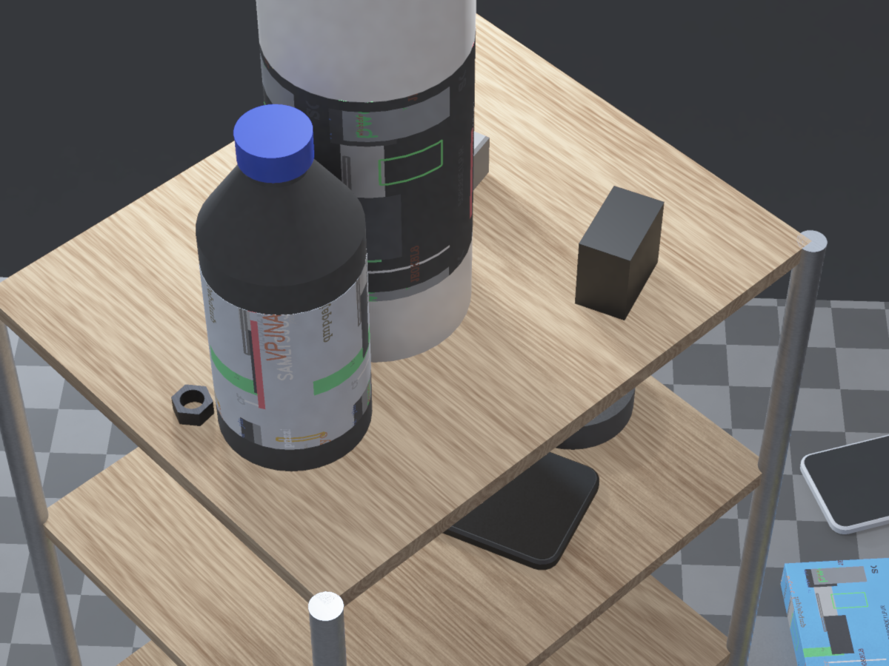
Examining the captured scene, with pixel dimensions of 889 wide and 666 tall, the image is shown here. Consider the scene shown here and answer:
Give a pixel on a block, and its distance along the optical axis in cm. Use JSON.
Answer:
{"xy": [618, 252], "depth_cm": 95.5}

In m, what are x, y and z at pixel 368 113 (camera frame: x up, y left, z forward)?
(0.087, 0.030, 0.854)

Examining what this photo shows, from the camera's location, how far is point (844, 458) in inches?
62.19

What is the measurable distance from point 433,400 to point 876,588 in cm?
62.7

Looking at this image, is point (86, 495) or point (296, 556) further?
point (86, 495)

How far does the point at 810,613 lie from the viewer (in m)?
1.467

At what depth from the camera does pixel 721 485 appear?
113.2 centimetres

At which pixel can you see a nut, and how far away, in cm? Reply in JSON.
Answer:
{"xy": [192, 397], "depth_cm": 94.6}

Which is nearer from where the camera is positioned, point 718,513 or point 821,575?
point 718,513

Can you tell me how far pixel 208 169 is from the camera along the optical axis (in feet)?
3.436

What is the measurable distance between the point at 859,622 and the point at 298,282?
74.1 centimetres

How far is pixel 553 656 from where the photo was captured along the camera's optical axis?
4.139 ft

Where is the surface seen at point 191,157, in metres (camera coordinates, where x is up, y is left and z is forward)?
(0.239, 0.343, 2.941)

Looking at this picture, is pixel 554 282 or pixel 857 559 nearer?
pixel 554 282

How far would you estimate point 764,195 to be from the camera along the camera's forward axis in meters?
2.892

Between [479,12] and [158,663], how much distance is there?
2.010 metres

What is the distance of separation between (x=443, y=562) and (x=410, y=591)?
0.025 meters

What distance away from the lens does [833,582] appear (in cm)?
148.4

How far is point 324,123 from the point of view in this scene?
2.828 ft
